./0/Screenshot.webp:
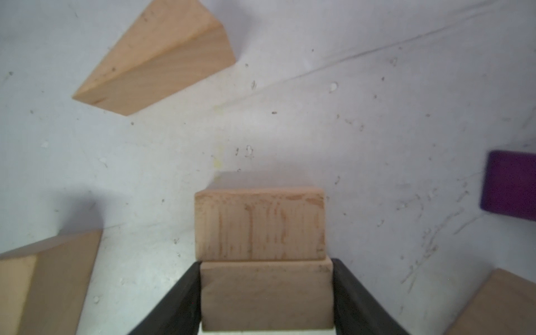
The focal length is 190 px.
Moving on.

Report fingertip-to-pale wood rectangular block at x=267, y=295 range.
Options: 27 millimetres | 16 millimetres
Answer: 16 millimetres
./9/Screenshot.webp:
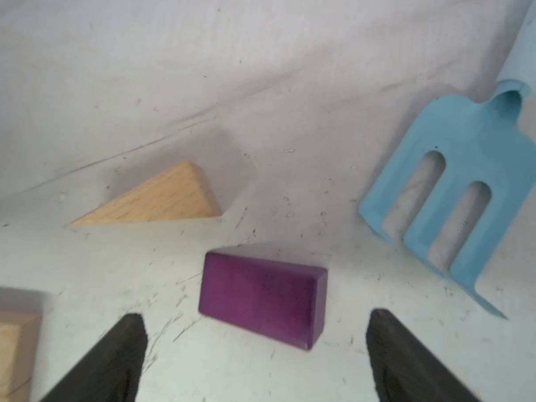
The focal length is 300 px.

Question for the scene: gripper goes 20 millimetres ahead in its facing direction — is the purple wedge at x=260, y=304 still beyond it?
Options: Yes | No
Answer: Yes
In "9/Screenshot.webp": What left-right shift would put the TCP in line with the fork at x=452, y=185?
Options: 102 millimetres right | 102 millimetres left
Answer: 102 millimetres right
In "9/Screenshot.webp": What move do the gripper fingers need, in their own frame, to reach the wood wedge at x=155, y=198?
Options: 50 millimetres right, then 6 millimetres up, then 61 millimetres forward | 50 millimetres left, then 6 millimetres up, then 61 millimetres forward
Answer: 50 millimetres left, then 6 millimetres up, then 61 millimetres forward
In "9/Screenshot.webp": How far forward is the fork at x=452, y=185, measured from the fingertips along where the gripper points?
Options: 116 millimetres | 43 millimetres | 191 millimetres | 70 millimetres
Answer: 70 millimetres
